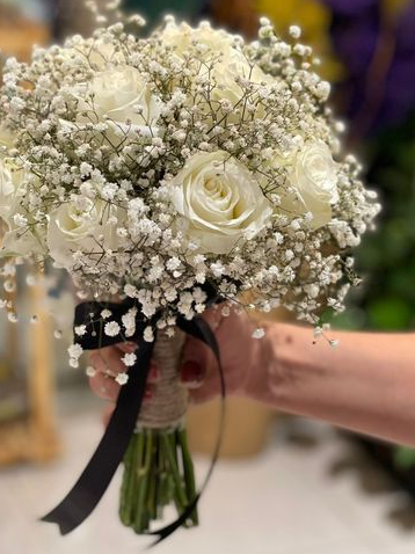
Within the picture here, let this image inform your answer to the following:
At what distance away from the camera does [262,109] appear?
44.7 inches

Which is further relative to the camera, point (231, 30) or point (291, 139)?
point (231, 30)

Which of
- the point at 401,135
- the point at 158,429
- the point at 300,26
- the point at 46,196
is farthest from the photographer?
the point at 401,135

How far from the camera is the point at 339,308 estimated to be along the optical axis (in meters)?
1.18

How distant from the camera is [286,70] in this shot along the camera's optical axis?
1238mm

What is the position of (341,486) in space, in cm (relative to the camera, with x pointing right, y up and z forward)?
(37, -58, 274)

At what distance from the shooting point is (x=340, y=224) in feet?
3.80

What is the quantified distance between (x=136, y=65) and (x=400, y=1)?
1784mm

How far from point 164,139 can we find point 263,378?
47 centimetres

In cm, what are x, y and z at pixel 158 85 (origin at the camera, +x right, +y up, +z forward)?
(-6, 22, 114)

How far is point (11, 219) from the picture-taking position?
3.71 ft

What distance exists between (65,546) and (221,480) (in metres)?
0.50

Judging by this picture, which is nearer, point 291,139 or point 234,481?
point 291,139

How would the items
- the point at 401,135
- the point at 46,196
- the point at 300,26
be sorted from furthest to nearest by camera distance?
the point at 401,135 → the point at 300,26 → the point at 46,196

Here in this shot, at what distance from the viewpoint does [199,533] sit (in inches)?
98.3

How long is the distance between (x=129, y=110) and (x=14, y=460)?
180 cm

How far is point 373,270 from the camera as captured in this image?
111 inches

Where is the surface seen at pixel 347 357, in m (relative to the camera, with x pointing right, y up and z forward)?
(0.20, -0.11, 1.40)

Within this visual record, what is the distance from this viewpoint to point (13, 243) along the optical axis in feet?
3.73

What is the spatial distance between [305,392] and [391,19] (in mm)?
1622

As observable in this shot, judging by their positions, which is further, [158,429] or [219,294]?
[158,429]

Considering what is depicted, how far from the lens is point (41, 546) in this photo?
7.87 feet

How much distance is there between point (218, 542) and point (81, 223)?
157 centimetres
